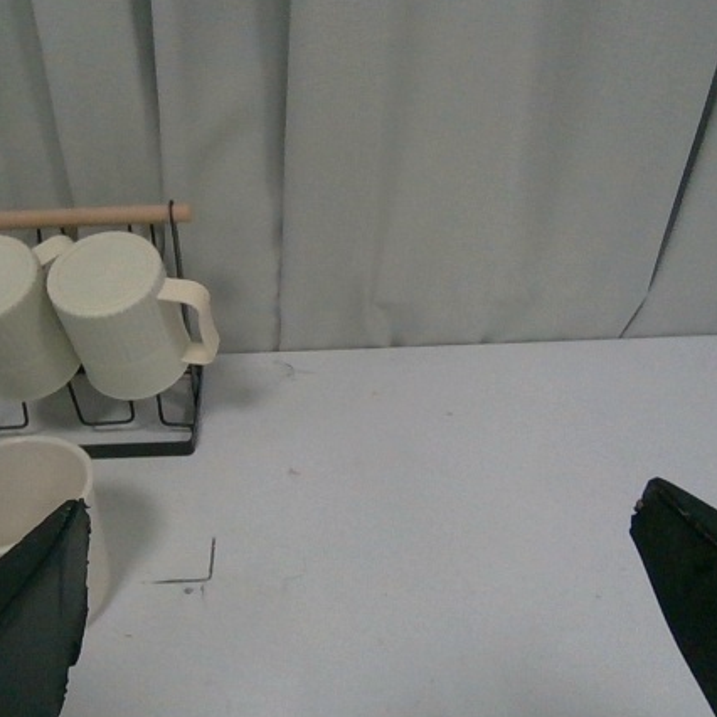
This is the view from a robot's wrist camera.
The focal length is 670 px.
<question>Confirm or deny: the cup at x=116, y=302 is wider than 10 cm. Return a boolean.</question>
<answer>false</answer>
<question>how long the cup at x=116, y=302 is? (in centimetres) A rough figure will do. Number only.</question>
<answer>12</answer>
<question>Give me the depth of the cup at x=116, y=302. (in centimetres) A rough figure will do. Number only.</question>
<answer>42</answer>
